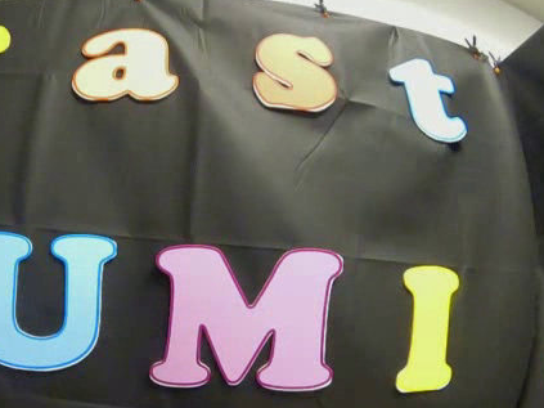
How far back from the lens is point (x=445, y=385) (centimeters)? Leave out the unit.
80.9

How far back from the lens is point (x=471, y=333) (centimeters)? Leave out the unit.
85.4

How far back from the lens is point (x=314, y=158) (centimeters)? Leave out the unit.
88.8

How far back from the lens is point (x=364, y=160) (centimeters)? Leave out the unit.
91.3

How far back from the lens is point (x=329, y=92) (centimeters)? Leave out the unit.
96.5

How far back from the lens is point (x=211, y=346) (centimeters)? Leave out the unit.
73.4

